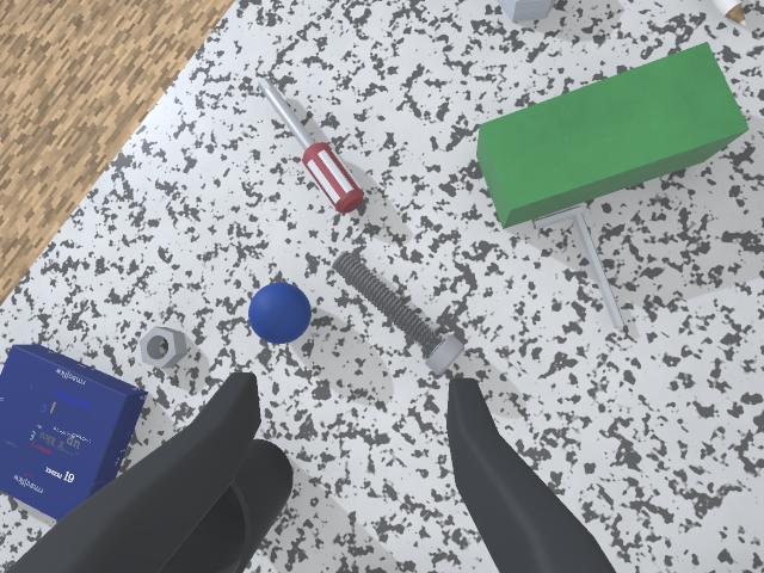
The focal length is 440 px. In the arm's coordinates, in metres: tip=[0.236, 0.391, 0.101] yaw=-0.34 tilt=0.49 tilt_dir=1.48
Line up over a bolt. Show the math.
Bolt: pixel (399, 313)
Going straight down, the gripper lands at: (400, 373)
Gap right in the picture ~ 0.001 m
Gap up in the picture ~ 0.039 m
Picture right, in the arm's axes = (cos(yaw), sin(yaw)) = (cos(-0.34), sin(-0.34)) = (0.943, -0.333)
Picture up, in the arm's axes = (-sin(yaw), cos(yaw)) = (0.333, 0.943)
Move = gap right * picture right + gap up * picture up = 0.001 * (0.943, -0.333) + 0.039 * (0.333, 0.943) = (0.014, 0.036) m
New position = tip + move = (0.236, 0.391) + (0.014, 0.036) = (0.250, 0.427) m
Distance to move = sqrt(0.014**2 + 0.036**2) = 0.039 m
Lined up before the move (within 0.02 m)? 0.039 >= 0.02, so no
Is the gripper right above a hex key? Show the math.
Hex key: pixel (591, 257)
Going straight down, the gripper lands at: (400, 373)
Gap right in the picture ~ 0.119 m
Gap up in the picture ~ 0.074 m
Picture right, in the arm's axes = (cos(yaw), sin(yaw)) = (cos(-0.34), sin(-0.34)) = (0.943, -0.333)
Picture up, in the arm's axes = (-sin(yaw), cos(yaw)) = (0.333, 0.943)
Move = gap right * picture right + gap up * picture up = 0.119 * (0.943, -0.333) + 0.074 * (0.333, 0.943) = (0.137, 0.030) m
New position = tip + move = (0.236, 0.391) + (0.137, 0.030) = (0.373, 0.421) m
Distance to move = sqrt(0.137**2 + 0.030**2) = 0.140 m
Lined up (within 0.02 m)? 0.140 >= 0.02, so no
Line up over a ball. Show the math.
Ball: pixel (279, 313)
Going straight down, the gripper lands at: (400, 373)
Gap right in the picture ~ -0.069 m
Gap up in the picture ~ 0.036 m
Picture right, in the arm's axes = (cos(yaw), sin(yaw)) = (cos(-0.34), sin(-0.34)) = (0.943, -0.333)
Picture up, in the arm's axes = (-sin(yaw), cos(yaw)) = (0.333, 0.943)
Move = gap right * picture right + gap up * picture up = -0.069 * (0.943, -0.333) + 0.036 * (0.333, 0.943) = (-0.053, 0.057) m
New position = tip + move = (0.236, 0.391) + (-0.053, 0.057) = (0.183, 0.448) m
Distance to move = sqrt((-0.053)**2 + 0.057**2) = 0.078 m
Lined up before the move (within 0.02 m)? 0.078 >= 0.02, so no
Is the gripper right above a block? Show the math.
Block: pixel (608, 135)
Going straight down, the gripper lands at: (400, 373)
Gap right in the picture ~ 0.119 m
Gap up in the picture ~ 0.135 m
Picture right, in the arm's axes = (cos(yaw), sin(yaw)) = (cos(-0.34), sin(-0.34)) = (0.943, -0.333)
Picture up, in the arm's axes = (-sin(yaw), cos(yaw)) = (0.333, 0.943)
Move = gap right * picture right + gap up * picture up = 0.119 * (0.943, -0.333) + 0.135 * (0.333, 0.943) = (0.157, 0.088) m
New position = tip + move = (0.236, 0.391) + (0.157, 0.088) = (0.393, 0.479) m
Distance to move = sqrt(0.157**2 + 0.088**2) = 0.180 m
Lined up (within 0.02 m)? 0.180 >= 0.02, so no
